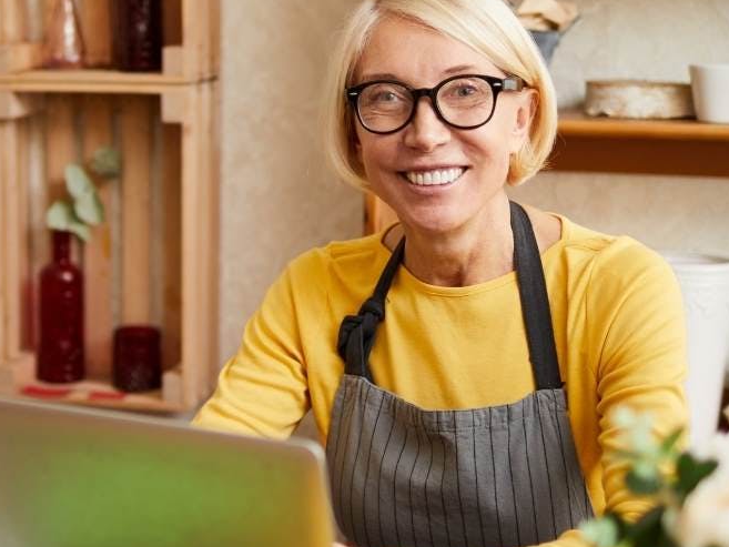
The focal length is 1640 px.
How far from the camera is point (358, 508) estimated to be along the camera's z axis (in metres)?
1.99

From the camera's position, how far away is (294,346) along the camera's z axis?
2.08m

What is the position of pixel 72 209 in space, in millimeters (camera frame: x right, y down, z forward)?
(-598, -133, 3332)

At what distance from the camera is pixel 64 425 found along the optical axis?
122cm

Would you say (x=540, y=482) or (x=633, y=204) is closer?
(x=540, y=482)

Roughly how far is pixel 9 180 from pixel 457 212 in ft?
5.02

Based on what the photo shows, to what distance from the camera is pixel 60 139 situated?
11.1 ft

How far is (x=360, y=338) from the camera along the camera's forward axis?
2009 mm

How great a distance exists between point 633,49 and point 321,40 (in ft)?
1.92

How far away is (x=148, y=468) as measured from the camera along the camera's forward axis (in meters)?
1.19

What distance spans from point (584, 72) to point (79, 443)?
2099mm

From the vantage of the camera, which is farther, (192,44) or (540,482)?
(192,44)

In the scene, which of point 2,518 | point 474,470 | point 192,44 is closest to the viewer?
point 2,518

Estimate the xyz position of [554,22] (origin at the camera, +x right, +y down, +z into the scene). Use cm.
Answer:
(33, -44, 292)

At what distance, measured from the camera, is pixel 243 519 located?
116 centimetres

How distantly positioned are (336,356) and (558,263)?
0.99 ft

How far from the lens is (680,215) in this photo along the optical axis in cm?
317

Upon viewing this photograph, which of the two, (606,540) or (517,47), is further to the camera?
(517,47)

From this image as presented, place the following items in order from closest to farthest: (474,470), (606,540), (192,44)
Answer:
1. (606,540)
2. (474,470)
3. (192,44)

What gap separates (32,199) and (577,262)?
1.72 metres

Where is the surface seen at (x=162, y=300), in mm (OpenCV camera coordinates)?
(-419, 55, 3380)

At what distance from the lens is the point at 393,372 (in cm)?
202

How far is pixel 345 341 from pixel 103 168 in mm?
1403
